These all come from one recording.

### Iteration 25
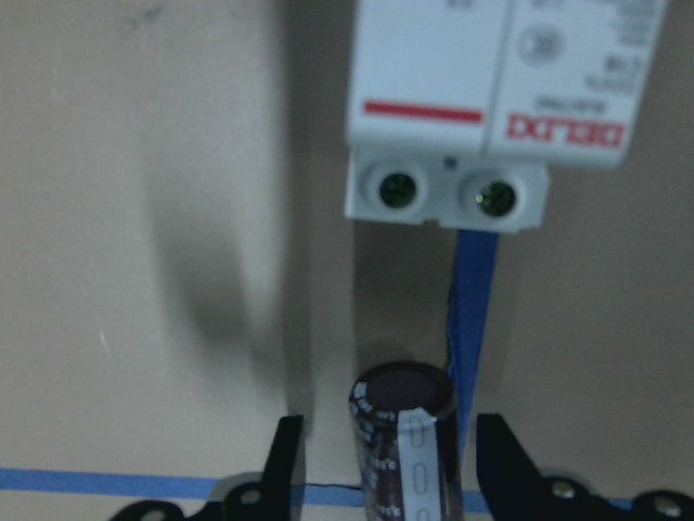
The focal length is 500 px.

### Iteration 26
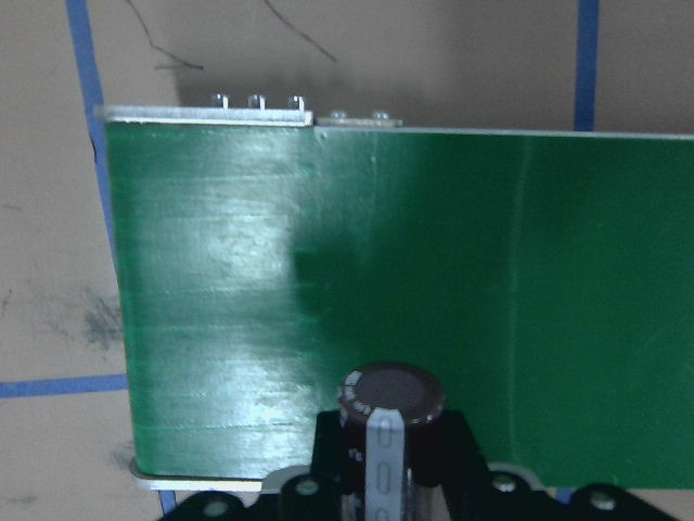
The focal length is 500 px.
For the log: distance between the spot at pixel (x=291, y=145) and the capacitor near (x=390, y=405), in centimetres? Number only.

10.1

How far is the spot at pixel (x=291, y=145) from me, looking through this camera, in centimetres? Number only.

18.6

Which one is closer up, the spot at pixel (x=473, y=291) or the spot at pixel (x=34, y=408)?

spot at pixel (x=473, y=291)

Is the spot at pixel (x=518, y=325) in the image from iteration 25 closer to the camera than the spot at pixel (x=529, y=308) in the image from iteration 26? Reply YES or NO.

YES

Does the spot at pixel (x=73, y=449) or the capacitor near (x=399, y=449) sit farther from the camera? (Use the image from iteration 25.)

spot at pixel (x=73, y=449)

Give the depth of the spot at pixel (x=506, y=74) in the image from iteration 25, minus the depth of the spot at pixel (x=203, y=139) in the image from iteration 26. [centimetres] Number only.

-12.5

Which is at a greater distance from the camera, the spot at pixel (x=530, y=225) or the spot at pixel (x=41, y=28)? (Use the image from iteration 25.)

spot at pixel (x=41, y=28)

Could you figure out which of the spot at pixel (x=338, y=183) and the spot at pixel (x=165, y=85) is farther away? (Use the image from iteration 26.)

spot at pixel (x=165, y=85)

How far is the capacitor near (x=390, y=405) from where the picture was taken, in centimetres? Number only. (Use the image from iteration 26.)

13.6

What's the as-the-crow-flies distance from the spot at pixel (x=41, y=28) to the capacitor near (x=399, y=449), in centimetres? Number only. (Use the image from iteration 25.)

13.7

